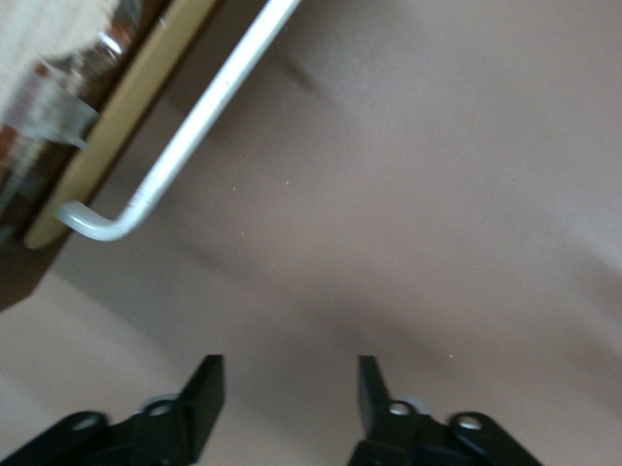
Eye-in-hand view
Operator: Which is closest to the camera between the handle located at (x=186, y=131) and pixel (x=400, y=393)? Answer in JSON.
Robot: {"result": "handle located at (x=186, y=131)"}
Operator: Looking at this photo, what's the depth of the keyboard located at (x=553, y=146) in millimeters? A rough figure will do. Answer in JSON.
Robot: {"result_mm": null}
